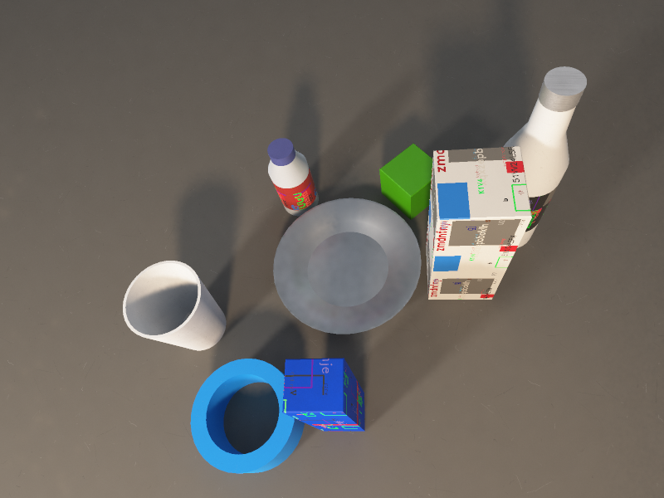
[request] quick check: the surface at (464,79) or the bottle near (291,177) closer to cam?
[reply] the bottle near (291,177)
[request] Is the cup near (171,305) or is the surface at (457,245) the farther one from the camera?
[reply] the cup near (171,305)
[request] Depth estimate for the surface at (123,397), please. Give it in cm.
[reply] about 52.4 centimetres
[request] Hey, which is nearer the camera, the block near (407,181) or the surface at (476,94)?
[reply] the block near (407,181)
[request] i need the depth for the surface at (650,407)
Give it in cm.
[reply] about 43.8 centimetres
